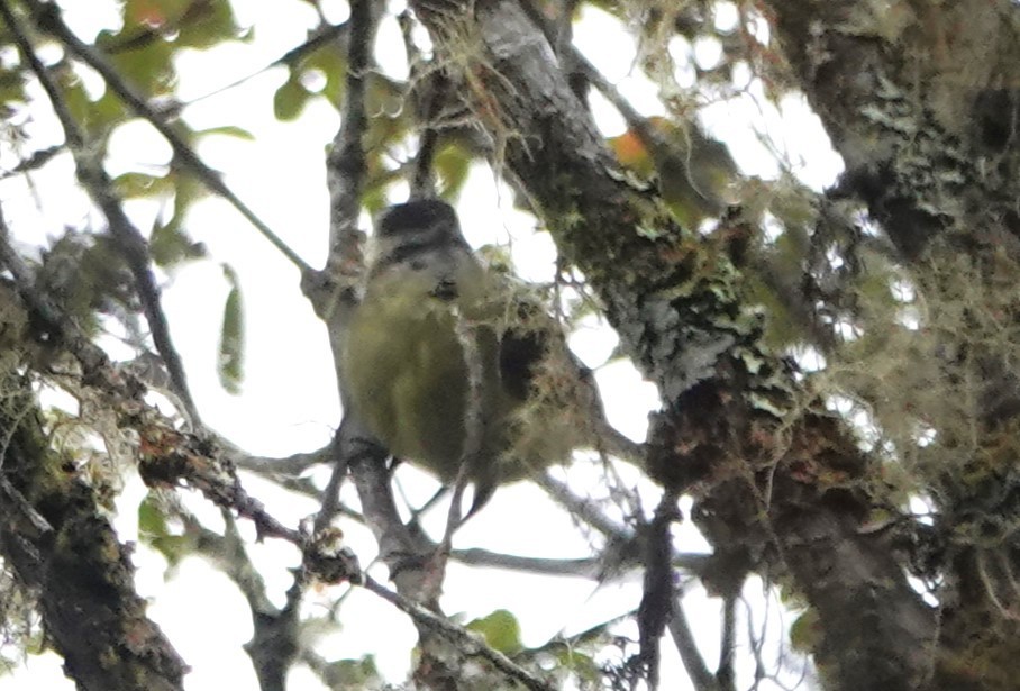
Operator: Camera-to-green leaf at x=231, y=337 range? In centimeters, please. Answer in a sentence.
Robot: From the lens, the green leaf at x=231, y=337 is about 73.4 cm away.
Operator: What's the distance to the bird at x=457, y=358 from the camera position? In centimeters, please. Answer in a sentence.
Robot: The bird at x=457, y=358 appears at a camera distance of 78.3 cm.
Operator: Where along the depth axis is pixel x=406, y=421, counting from the camera? In centimeters, please. Answer in a sentence.
Robot: Measured from the camera, pixel x=406, y=421 is 78.1 cm away.
Operator: Depth estimate for pixel x=515, y=127, please. In centimeters, please. Answer in a sentence.
Robot: The camera's distance to pixel x=515, y=127 comes out to 62.8 cm.
Operator: Range to pixel x=48, y=336? In centimeters, please. Answer in a sentence.
Robot: Measured from the camera, pixel x=48, y=336 is 61.0 cm away.
Operator: How distant is pixel x=48, y=336 from the green leaf at x=231, y=337? In centimeters, please. Answer in a sentence.
Robot: The direct distance between the green leaf at x=231, y=337 and pixel x=48, y=336 works out to 12.8 cm.
Operator: I'd like the distance from the camera to pixel x=114, y=579. In centimeters, please. Answer in a sentence.
Robot: Pixel x=114, y=579 appears at a camera distance of 57.8 cm.
